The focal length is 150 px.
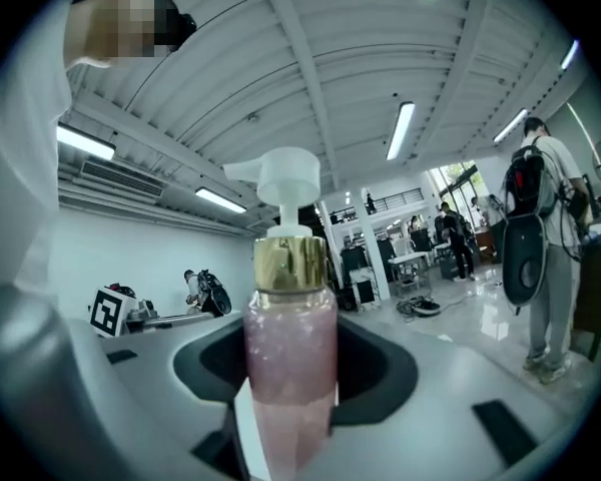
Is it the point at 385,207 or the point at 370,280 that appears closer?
the point at 370,280

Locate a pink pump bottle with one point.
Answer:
[289,357]

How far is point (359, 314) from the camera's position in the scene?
2689 mm

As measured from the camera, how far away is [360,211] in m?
3.33

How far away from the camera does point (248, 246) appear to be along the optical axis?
5.01 metres

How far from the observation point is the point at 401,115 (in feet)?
4.33

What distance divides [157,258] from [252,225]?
249.9 centimetres

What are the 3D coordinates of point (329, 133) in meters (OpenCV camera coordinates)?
(0.387, -1.418, 1.734)

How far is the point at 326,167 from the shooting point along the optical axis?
9.343 feet

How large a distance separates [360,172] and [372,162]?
405 mm

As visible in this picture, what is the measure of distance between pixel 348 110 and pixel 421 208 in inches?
170.17

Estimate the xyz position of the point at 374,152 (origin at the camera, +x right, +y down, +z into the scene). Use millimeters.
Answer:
(1475, -1737, 2575)

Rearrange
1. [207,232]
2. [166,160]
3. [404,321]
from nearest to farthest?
[166,160], [404,321], [207,232]

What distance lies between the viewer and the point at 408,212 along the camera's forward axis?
4.33 metres

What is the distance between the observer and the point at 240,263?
174.71 inches

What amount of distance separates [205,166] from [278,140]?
3.692ft

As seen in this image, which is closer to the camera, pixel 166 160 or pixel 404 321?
pixel 166 160

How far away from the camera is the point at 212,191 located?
2136 millimetres
